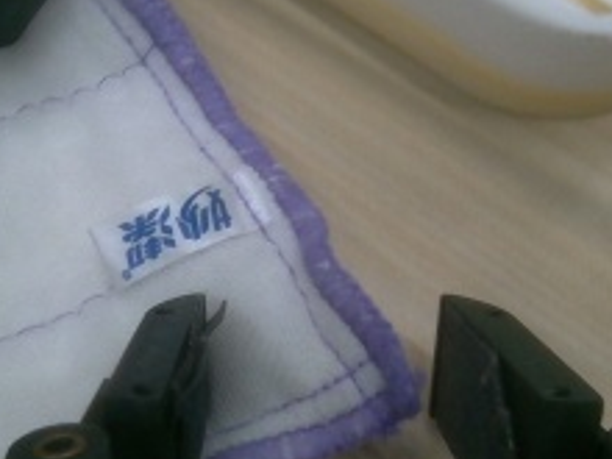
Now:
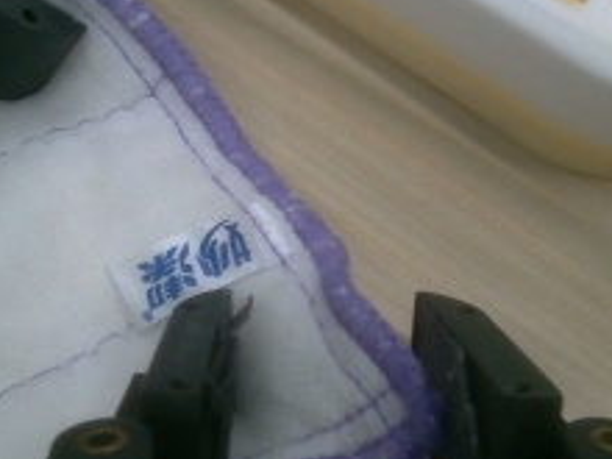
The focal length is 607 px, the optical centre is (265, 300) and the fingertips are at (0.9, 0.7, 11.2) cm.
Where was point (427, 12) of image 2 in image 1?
out of view
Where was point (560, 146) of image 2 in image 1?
[492, 86]
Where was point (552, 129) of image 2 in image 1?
[483, 69]
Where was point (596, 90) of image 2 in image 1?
[518, 27]
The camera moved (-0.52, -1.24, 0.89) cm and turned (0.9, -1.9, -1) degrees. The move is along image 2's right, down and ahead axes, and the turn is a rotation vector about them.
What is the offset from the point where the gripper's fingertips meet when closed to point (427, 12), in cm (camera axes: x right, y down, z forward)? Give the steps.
Same point in image 1: out of view, so can't triangulate
Estimated depth ~ 12.0 cm
Right of the camera = (x - centre x) * depth / focal length = (427 - 265) * 12.0 / 607 = 3.2 cm
Down from the camera = (y - centre y) * depth / focal length = (12 - 300) * 12.0 / 607 = -5.7 cm
From the fingertips = (right, down, depth) - fingertips = (3.2, -5.7, 12.0) - (0.9, 0.7, 11.2) = (2.3, -6.4, 0.8) cm
If I closed now, would that point be between the fingertips? no
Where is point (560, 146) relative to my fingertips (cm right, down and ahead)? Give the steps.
Same point in image 1: (492, 86)
Lens distortion: small
With the camera's turn undone = (492, 86) rotated by (-0.9, 1.9, 1) degrees = (518, 98)
Parallax in y = 98 - 146 = -48 px
Pixels from centre = 98 - 300 = -202 px
Depth = (focal length * move down - pixels from centre * move ahead) / parallax = (607 * (-1.24) - (-202) * 0.89) / (-48) = (-752.68 - (-179.78)) / (-48) = -572.9 / (-48) = 11.9 cm
Right of the camera = (x - centre x) * depth / focal length = (560 - 265) * 11.9 / 607 = 5.8 cm
Down from the camera = (y - centre y) * depth / focal length = (146 - 300) * 11.9 / 607 = -3.0 cm
From the fingertips = (right, down, depth) - fingertips = (5.8, -3.0, 11.9) - (0.9, 0.7, 11.2) = (4.9, -3.7, 0.7) cm
If I closed now, would that point be between the fingertips? no
